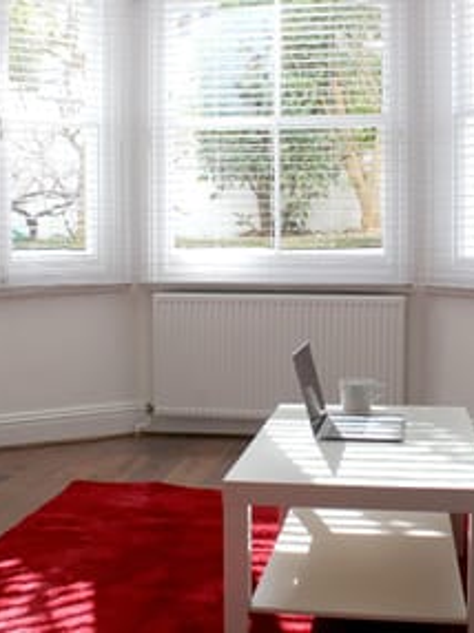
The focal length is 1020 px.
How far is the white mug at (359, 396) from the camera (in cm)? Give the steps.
Endpoints: (339, 388), (380, 388)
Physical size ≈ 13.5 cm
Size in pixels = 380 - 339 = 41 px
Distance = focal length * physical size / size in pixels = 1020 * 13.5 / 41 = 335.9 cm
